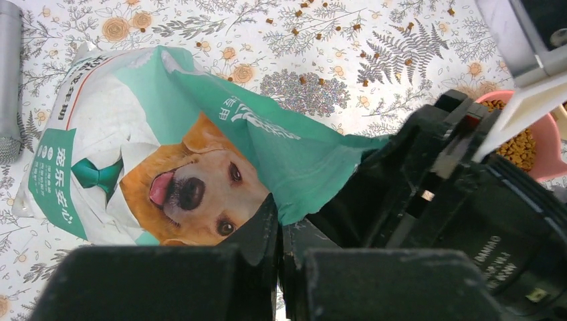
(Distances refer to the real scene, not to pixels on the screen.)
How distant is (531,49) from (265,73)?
35.8 cm

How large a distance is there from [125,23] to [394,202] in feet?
1.56

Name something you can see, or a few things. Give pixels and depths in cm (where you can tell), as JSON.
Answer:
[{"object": "pink bowl", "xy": [545, 160], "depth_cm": 37.1}, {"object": "floral cloth", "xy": [402, 60], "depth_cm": 43.4}, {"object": "grey cylinder", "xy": [8, 80]}, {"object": "bag", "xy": [167, 154], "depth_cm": 18.7}]

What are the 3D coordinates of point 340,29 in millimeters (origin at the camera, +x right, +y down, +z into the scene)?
(86, -207, 439)

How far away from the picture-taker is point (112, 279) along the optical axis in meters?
0.03

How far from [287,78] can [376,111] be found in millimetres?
139

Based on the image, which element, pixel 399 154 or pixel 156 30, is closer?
pixel 399 154

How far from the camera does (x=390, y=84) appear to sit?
428mm

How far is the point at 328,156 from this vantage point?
166 mm

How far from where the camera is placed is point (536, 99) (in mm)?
100

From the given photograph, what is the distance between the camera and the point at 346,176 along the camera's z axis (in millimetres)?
150

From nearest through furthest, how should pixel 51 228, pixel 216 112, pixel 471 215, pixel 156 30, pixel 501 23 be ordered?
pixel 501 23, pixel 471 215, pixel 216 112, pixel 51 228, pixel 156 30

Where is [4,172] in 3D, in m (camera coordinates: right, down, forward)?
(-0.385, 0.013, 0.391)

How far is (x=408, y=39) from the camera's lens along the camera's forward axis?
44.1cm

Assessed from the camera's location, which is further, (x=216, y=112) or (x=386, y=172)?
(x=216, y=112)

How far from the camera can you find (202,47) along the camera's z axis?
1.404 feet

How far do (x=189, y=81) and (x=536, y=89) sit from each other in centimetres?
17.8

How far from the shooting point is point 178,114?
0.19 m
